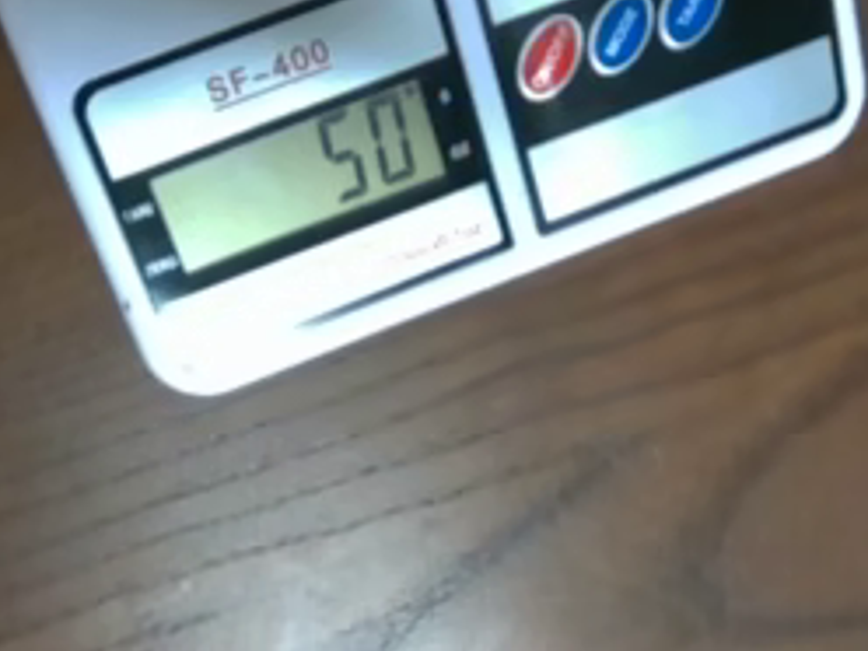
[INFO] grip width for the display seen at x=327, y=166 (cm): 1.8
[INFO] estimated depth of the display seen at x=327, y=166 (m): 0.206
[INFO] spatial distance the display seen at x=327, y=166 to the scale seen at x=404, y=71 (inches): 0.9
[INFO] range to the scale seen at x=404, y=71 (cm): 20.4
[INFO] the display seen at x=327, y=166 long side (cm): 5.2
